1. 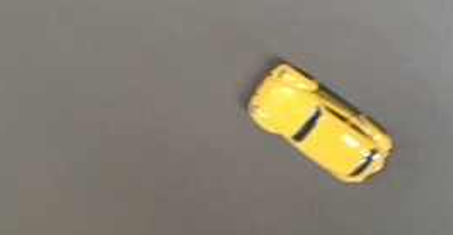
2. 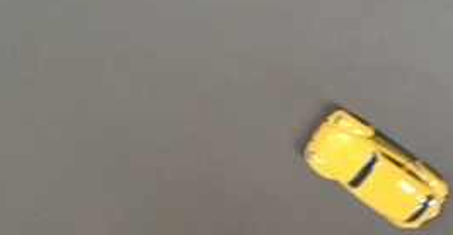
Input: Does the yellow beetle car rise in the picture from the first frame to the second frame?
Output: No
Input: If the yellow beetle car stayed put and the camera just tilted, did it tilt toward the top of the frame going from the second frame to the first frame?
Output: No
